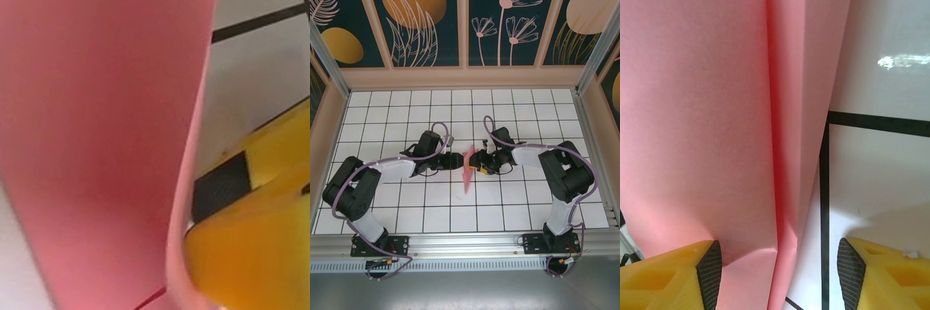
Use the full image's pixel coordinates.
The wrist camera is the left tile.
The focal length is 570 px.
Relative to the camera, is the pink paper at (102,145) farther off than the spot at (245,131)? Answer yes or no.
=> No
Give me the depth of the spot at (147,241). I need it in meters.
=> About 0.168m
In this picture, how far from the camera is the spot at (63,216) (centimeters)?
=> About 14.9cm
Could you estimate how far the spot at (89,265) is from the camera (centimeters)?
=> About 15.4cm
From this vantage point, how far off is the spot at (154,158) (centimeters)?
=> About 17.1cm
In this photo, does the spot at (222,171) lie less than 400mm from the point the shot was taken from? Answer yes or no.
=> Yes
